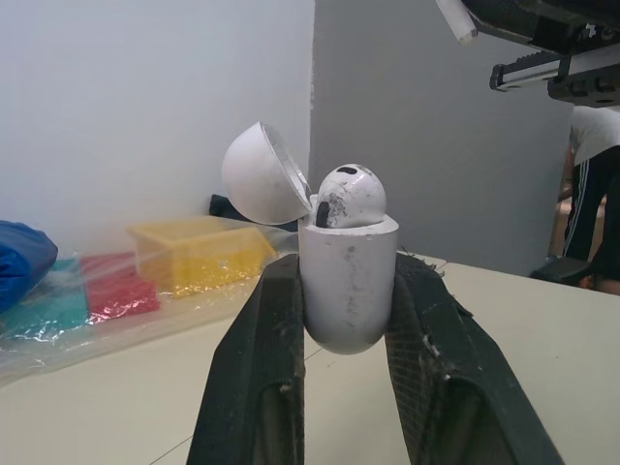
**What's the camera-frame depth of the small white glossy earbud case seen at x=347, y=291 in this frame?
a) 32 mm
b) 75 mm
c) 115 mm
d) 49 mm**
b

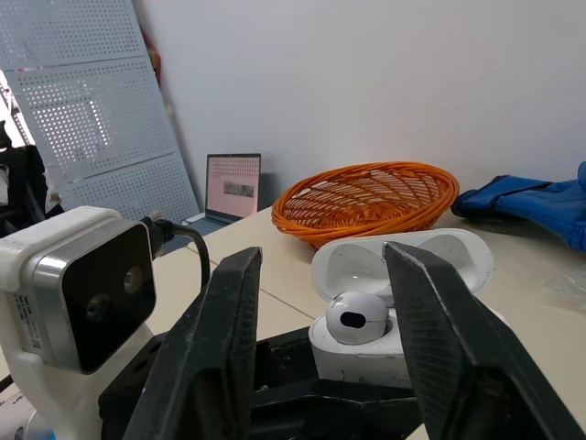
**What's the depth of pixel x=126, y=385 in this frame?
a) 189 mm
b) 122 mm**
b

